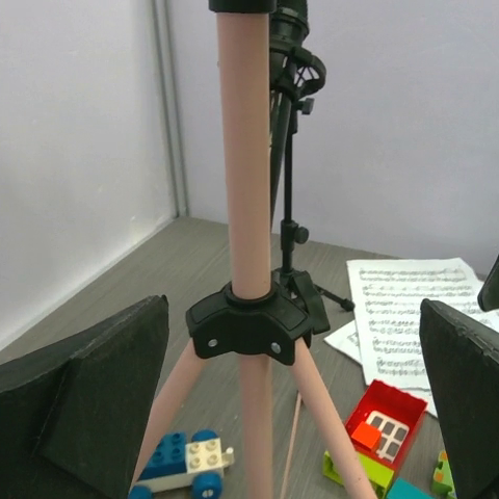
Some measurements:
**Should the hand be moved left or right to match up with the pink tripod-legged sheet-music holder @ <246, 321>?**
Left

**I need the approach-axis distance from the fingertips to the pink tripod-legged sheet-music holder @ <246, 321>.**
1.3 in

